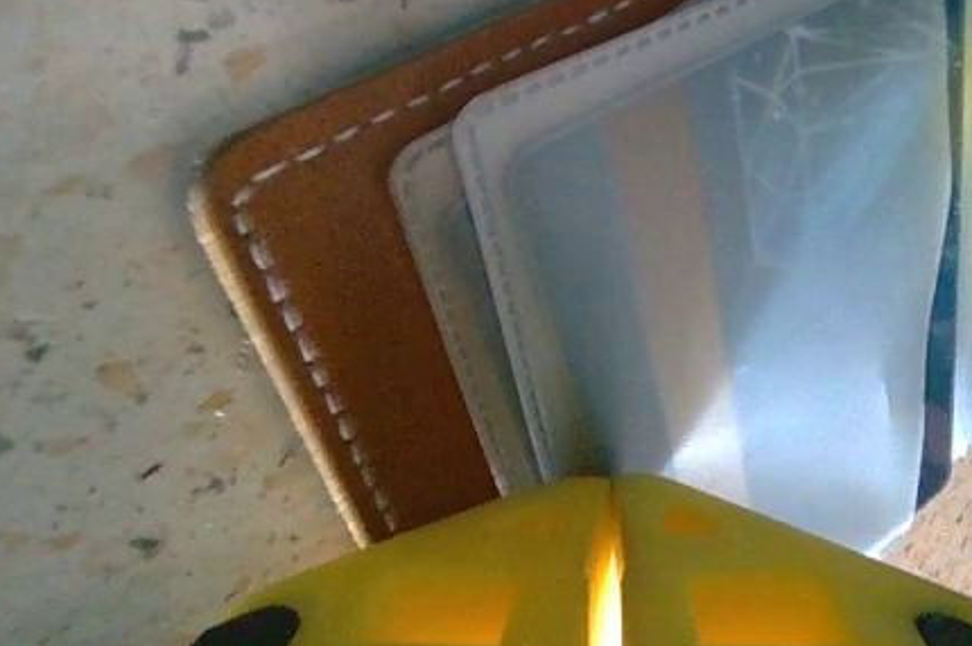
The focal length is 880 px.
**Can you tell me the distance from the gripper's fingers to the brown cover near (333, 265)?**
1.7 in

